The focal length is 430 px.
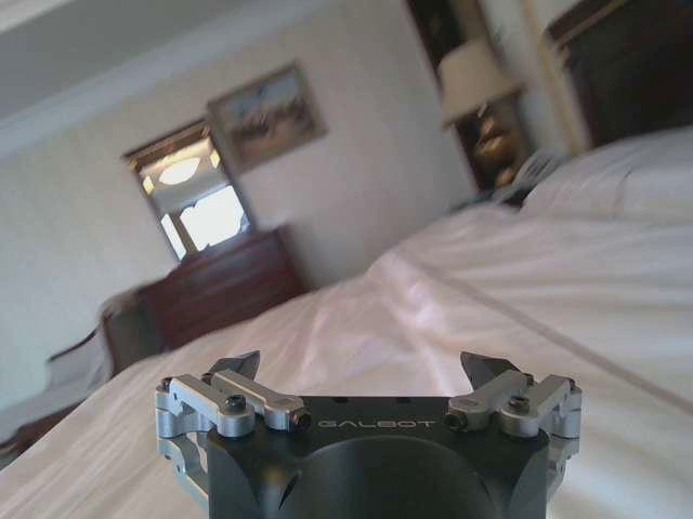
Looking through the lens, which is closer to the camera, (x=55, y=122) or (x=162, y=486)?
(x=162, y=486)

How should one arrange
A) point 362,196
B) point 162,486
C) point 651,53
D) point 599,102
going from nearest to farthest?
point 162,486, point 651,53, point 599,102, point 362,196

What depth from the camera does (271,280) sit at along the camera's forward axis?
119.14 inches

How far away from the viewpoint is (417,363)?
0.712 m

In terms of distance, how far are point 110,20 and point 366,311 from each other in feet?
8.896

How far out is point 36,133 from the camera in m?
3.275

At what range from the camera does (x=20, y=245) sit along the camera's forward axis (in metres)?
3.393

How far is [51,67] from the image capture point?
9.200ft

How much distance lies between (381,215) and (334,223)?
393 mm

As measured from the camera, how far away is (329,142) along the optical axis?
3.370 metres

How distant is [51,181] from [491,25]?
3333 mm

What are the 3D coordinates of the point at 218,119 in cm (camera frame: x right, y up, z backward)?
(-96.6, 112.1, -330.8)

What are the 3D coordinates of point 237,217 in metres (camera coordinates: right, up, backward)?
(-0.836, 0.358, -3.410)

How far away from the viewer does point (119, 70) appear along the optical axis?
3167 mm

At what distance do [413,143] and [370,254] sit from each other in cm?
95.7

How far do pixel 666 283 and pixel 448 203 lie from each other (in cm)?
312.8

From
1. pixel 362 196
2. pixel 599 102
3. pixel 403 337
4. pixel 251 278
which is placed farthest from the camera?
pixel 362 196

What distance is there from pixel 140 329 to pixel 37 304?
1.121 m

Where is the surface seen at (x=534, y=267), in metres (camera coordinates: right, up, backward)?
(0.287, -0.008, -0.630)

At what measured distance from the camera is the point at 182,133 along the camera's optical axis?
3.254m

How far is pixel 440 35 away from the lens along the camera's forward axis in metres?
3.082
